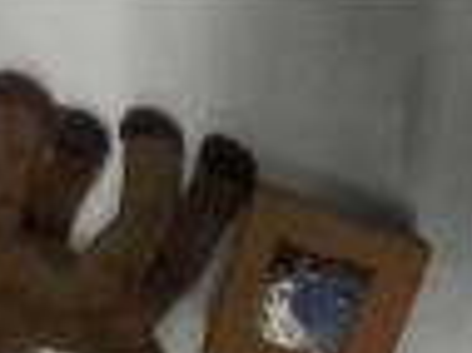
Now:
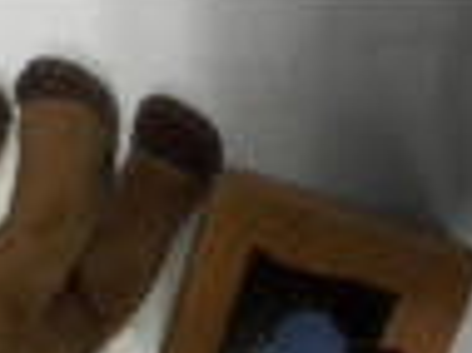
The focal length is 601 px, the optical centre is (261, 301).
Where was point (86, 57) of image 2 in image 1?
[164, 104]
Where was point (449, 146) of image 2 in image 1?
[414, 171]
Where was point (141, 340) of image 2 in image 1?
[198, 299]
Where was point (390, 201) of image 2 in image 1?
[372, 208]
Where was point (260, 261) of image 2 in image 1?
[284, 247]
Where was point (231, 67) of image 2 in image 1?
[263, 114]
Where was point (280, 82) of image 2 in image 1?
[297, 124]
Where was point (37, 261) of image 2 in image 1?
[140, 243]
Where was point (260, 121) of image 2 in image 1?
[283, 151]
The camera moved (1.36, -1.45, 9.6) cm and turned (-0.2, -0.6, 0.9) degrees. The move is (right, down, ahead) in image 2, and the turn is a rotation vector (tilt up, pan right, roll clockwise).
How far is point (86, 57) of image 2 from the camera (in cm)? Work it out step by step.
Match in image 1: (164, 104)
Lens distortion: small
With the camera's turn undone = (164, 104) rotated by (0.2, 0.6, -0.9) degrees = (167, 104)
Parallax in x = 167 - 86 = 81 px
Pixels from centre = 167 - 261 = -94 px
Depth = (focal length * move right - pixels from centre * move ahead) / parallax = (601 * 1.36 - (-94) * 9.6) / 81 = (817.36 - (-902.4)) / 81 = 1719.76 / 81 = 21.2 cm
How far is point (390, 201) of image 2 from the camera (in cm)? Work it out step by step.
Match in image 1: (372, 208)
Lens distortion: small
With the camera's turn undone = (372, 208) rotated by (0.2, 0.6, -0.9) degrees = (377, 204)
Parallax in x = 377 - 390 = -13 px
Pixels from centre = 377 - 261 = 116 px
Depth = (focal length * move right - pixels from centre * move ahead) / parallax = (601 * 1.36 - 116 * 9.6) / (-13) = (817.36 - 1113.6) / (-13) = -296.24 / (-13) = 22.8 cm
